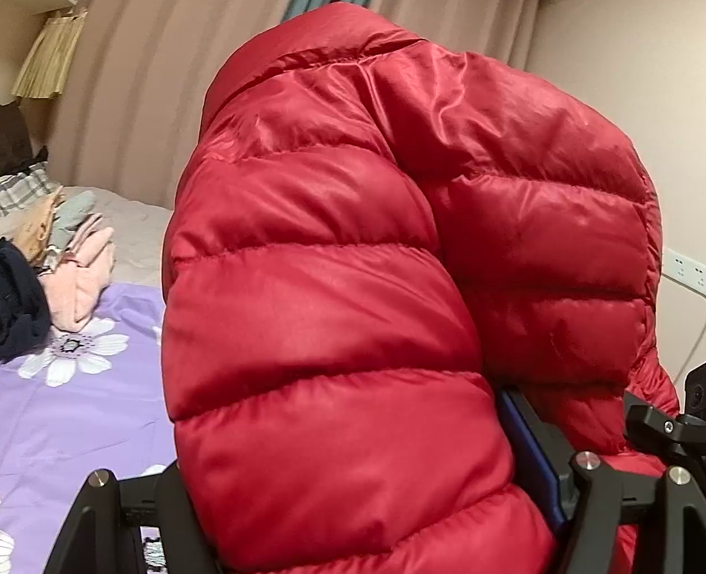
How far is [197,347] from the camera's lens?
0.217ft

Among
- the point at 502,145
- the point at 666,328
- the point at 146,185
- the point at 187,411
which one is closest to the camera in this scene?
the point at 187,411

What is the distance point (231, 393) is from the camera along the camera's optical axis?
64mm

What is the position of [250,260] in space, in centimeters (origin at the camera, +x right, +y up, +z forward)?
(-2.3, 0.6, 7.3)

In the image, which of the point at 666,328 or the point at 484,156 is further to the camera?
the point at 666,328

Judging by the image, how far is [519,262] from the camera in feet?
0.28

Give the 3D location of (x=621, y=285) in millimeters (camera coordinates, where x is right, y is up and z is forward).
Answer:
(86, 1, 86)

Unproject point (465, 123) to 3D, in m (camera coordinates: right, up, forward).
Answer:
(0.031, 0.048, 0.088)

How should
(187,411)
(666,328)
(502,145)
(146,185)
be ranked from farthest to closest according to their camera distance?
(146,185) → (666,328) → (502,145) → (187,411)

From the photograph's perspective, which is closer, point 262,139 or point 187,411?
point 187,411

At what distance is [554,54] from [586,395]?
1836 mm

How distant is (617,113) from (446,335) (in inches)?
56.00

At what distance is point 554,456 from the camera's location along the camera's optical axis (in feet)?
0.22

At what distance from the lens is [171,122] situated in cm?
109.5

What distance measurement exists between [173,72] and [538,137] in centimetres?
144.9

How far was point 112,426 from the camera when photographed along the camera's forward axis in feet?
1.19

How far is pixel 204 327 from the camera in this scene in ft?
0.22

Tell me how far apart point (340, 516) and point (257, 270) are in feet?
0.17

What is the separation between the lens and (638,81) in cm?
77.3

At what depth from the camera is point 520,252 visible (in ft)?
0.28

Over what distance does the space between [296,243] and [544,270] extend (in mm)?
67

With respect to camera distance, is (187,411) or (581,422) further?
(581,422)

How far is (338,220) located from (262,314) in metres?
0.03
